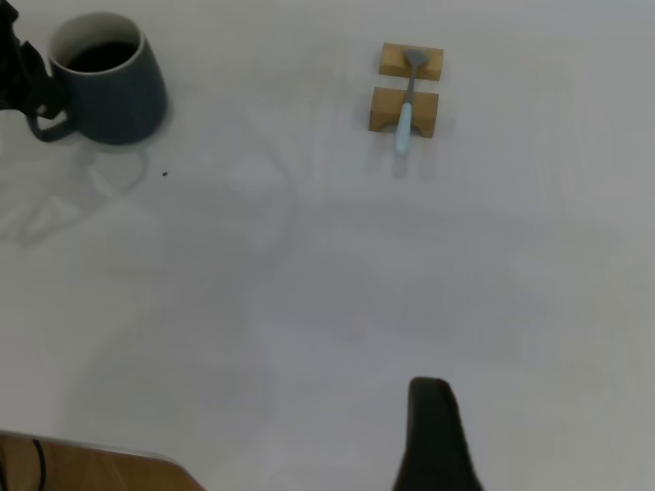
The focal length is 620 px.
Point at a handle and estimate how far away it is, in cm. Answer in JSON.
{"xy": [401, 140], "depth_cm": 55.3}
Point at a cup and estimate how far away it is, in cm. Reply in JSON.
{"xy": [119, 94], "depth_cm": 51.5}
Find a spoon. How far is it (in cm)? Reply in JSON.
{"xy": [415, 56], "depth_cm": 60.9}
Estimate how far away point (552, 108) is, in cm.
60.7
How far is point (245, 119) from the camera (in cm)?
59.8
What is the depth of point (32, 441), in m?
0.453
